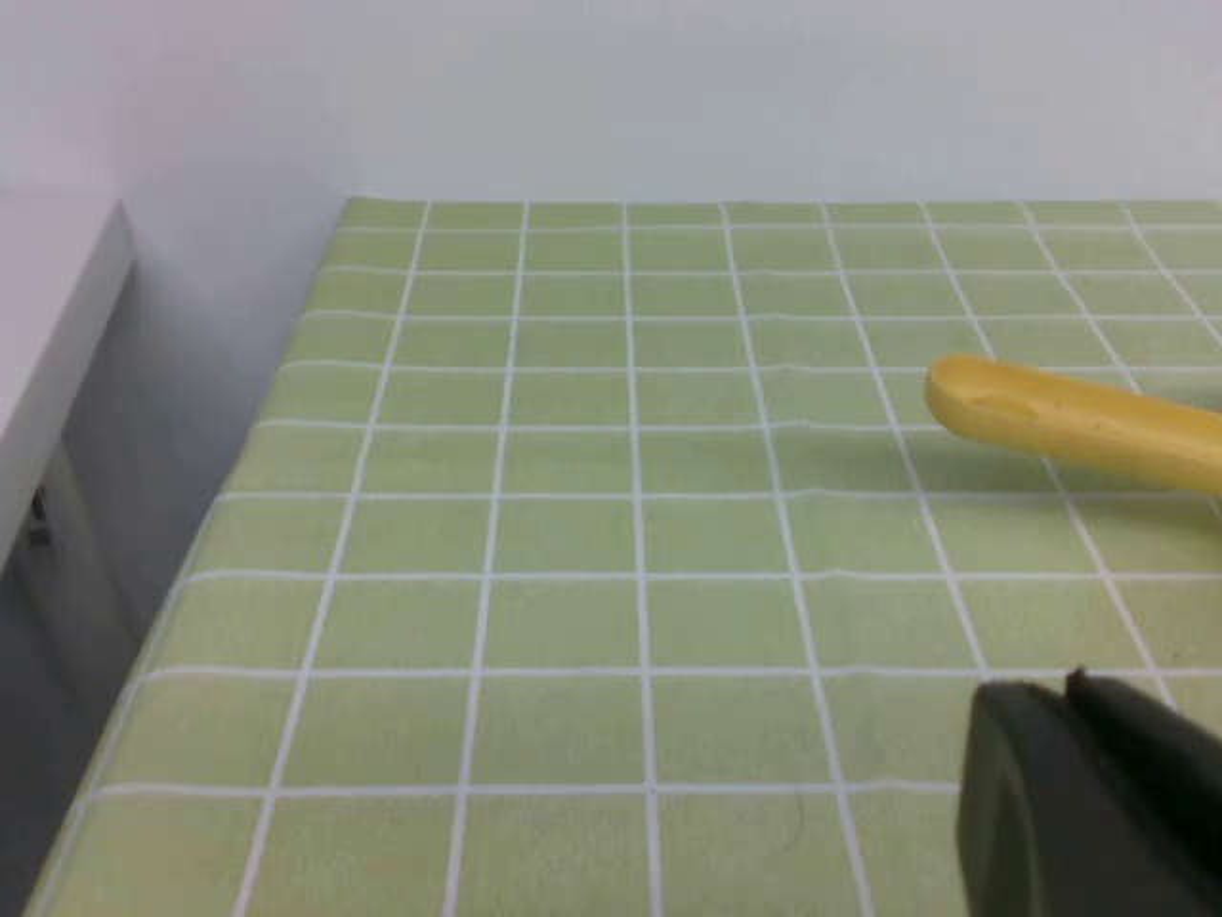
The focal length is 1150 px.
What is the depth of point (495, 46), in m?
0.531
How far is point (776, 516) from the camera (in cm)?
39.1
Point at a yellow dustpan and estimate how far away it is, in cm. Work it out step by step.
Location: (999, 402)
Endpoints: (1067, 461), (1086, 383)
Apparent span = √((1086 - 1067)² + (461 - 383)²) = 80 px
Real span ≈ 2.4 cm
Depth = focal length × real span / apparent span = 1150 × 2.4 / 80 = 34.5 cm
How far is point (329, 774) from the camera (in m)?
0.306
